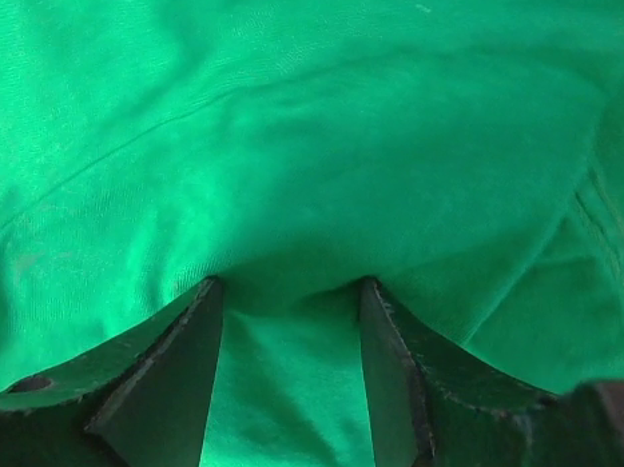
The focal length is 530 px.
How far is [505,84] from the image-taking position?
12.1 cm

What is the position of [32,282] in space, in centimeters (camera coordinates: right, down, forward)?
(-8.4, 1.5, 15.7)

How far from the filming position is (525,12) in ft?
0.38

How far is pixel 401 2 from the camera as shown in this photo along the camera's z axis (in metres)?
0.12

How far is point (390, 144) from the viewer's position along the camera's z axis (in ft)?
0.42

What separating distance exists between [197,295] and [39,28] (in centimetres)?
7.7

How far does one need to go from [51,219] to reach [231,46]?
2.88 inches

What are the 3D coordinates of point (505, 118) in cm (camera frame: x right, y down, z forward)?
(4.6, -2.7, 12.4)

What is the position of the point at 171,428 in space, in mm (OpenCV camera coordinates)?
(-26, 36, 97)

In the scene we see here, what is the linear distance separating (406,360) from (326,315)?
0.07 m

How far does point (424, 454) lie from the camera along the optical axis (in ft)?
0.21

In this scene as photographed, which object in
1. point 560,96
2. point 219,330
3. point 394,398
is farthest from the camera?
point 219,330

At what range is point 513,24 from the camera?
0.12 meters

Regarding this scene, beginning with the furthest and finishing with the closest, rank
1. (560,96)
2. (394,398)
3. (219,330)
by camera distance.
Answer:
(219,330), (560,96), (394,398)

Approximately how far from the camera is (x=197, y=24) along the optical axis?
122 mm

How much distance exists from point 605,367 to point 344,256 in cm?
7.9

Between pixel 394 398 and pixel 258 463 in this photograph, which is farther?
pixel 258 463

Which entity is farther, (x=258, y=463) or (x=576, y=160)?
(x=258, y=463)

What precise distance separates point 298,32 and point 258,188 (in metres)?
0.04

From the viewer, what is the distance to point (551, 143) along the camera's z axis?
12.5 cm

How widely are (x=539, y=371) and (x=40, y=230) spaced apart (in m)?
0.15

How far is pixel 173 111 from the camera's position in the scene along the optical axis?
133mm
